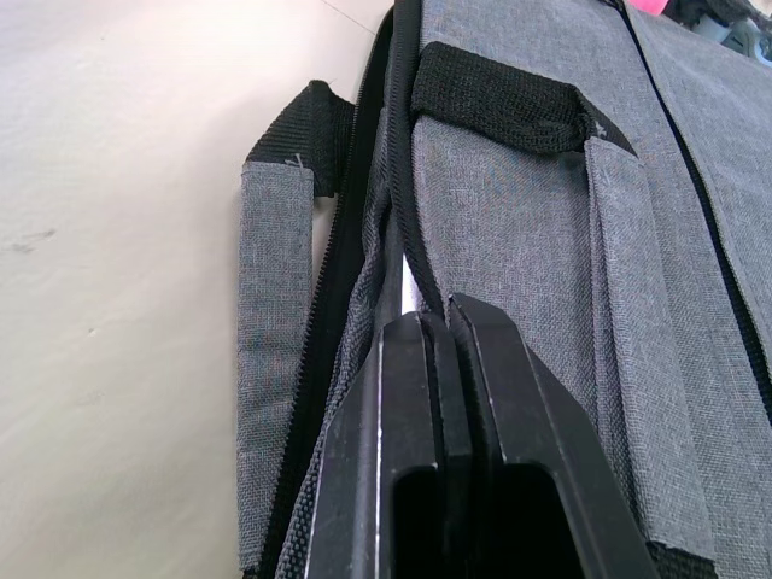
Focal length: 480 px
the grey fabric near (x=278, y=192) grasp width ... 1.2 centimeters
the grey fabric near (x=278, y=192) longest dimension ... 7.8 centimeters
